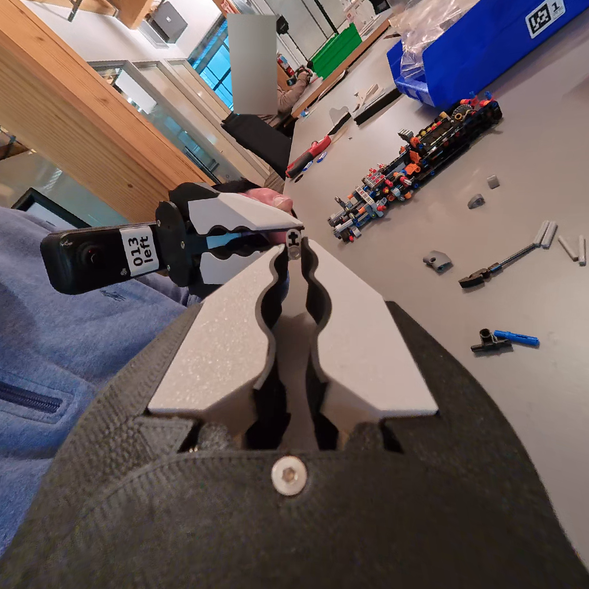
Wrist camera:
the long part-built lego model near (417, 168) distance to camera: 38.1 cm
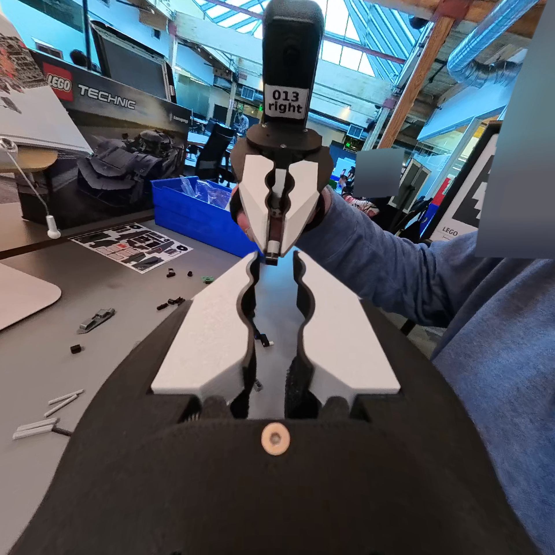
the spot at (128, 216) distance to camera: 56.7 cm
